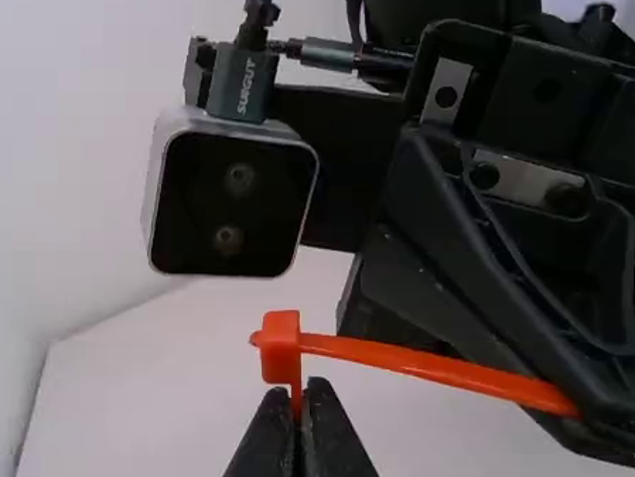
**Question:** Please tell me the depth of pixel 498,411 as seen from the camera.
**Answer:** about 504 mm

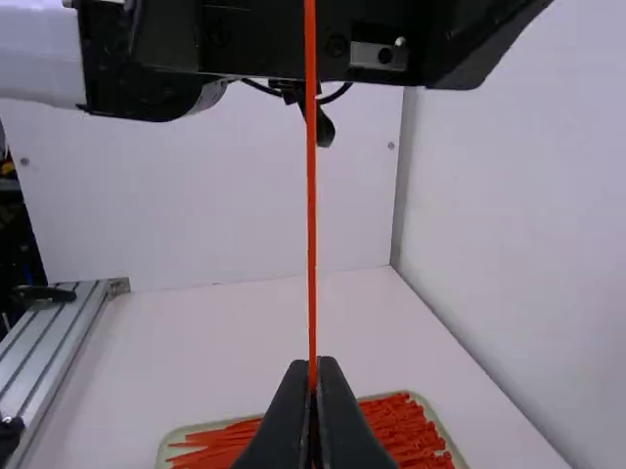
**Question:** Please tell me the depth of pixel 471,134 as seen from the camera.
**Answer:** about 656 mm

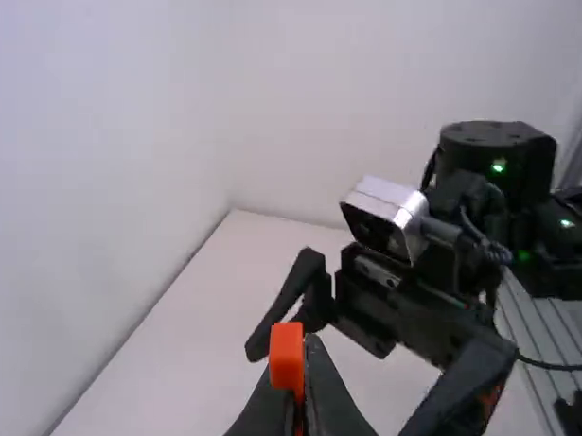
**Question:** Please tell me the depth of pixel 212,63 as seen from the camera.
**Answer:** about 807 mm

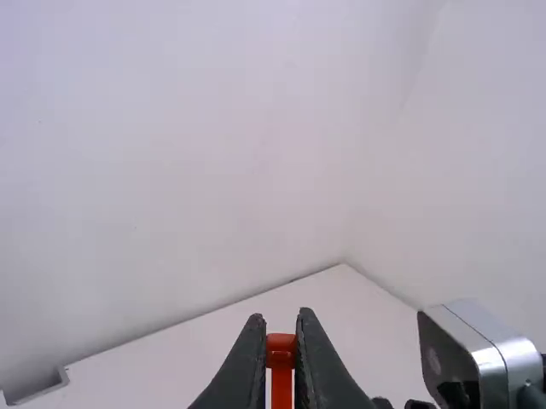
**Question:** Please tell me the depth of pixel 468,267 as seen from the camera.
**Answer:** about 830 mm

